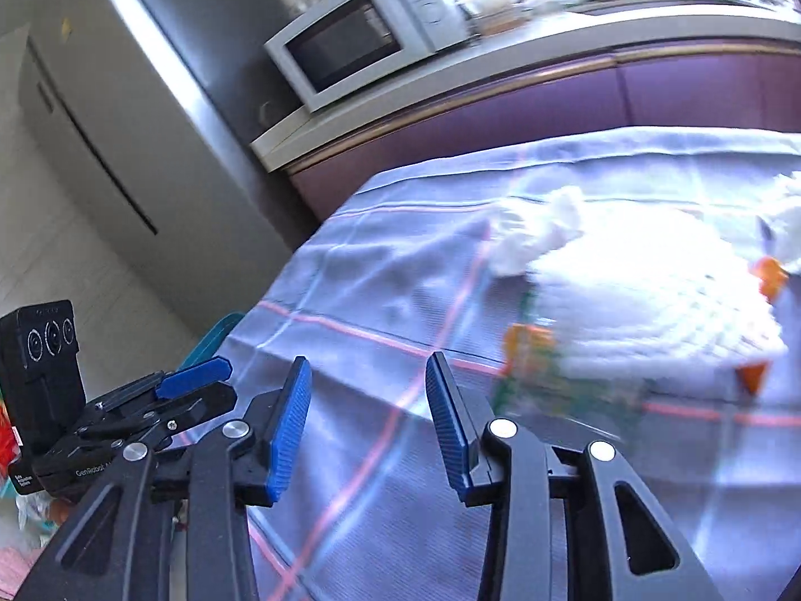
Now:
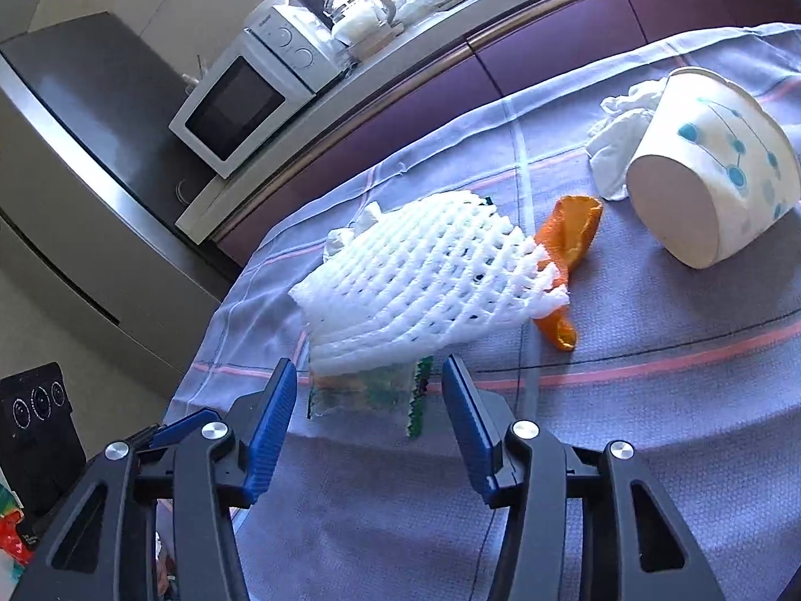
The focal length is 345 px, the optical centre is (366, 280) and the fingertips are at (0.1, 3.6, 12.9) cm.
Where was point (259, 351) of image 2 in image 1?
[376, 310]
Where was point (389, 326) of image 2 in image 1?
[665, 338]
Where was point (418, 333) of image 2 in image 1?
[696, 352]
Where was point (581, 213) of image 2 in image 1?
[776, 276]
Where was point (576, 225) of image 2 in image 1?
[775, 285]
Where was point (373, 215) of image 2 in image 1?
[571, 199]
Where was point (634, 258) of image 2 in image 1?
[796, 327]
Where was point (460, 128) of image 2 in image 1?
[632, 140]
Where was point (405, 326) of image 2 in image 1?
[680, 341]
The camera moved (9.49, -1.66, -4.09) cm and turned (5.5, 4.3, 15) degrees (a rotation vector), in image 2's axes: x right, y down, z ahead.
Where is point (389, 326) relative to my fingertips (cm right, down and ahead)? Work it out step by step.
Match in image 1: (665, 338)
Lens distortion: too large to triangulate
Estimated depth: about 13.5 cm
Right of the camera = (x - centre x) * depth / focal length = (389 - 366) * 13.5 / 345 = 0.9 cm
Down from the camera = (y - centre y) * depth / focal length = (326 - 280) * 13.5 / 345 = 1.8 cm
Offset = (right, down, depth) - fingertips = (0.9, 1.8, 13.5) - (0.1, 3.6, 12.9) = (0.8, -1.8, 0.6) cm
Between the fingers? maybe
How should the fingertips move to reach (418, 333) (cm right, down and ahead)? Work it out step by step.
Match in image 1: (696, 352)
Lens distortion: too large to triangulate
Estimated depth: about 12.9 cm
Right of the camera = (x - centre x) * depth / focal length = (418 - 366) * 12.9 / 345 = 1.9 cm
Down from the camera = (y - centre y) * depth / focal length = (333 - 280) * 12.9 / 345 = 2.0 cm
Offset = (right, down, depth) - fingertips = (1.9, 2.0, 12.9) - (0.1, 3.6, 12.9) = (1.8, -1.6, 0.0) cm
Between the fingers? maybe
